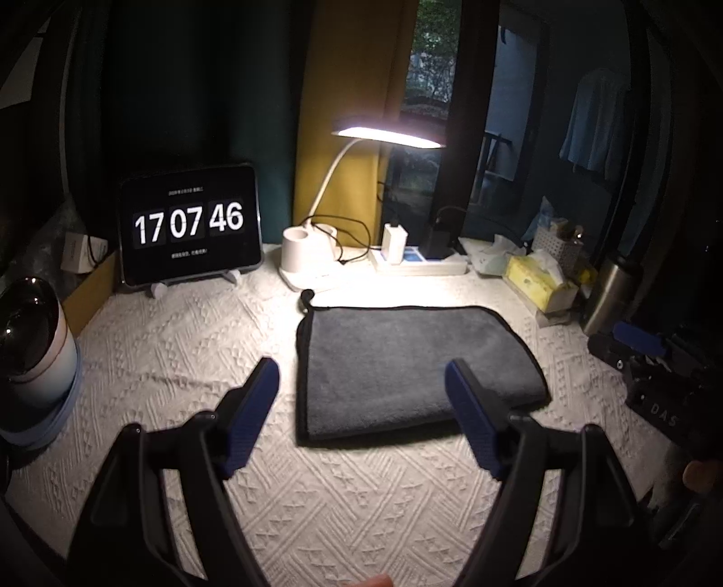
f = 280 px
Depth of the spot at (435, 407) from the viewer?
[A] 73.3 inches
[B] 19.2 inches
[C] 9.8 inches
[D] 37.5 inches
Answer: C
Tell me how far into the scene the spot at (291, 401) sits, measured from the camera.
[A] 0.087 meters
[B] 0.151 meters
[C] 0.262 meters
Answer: C
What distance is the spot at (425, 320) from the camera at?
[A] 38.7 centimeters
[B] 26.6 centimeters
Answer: A
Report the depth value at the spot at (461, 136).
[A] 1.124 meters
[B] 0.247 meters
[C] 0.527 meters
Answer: C
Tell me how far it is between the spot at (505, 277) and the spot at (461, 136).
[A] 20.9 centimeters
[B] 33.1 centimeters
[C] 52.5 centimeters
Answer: B
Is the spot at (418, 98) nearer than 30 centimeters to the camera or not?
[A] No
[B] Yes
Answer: A
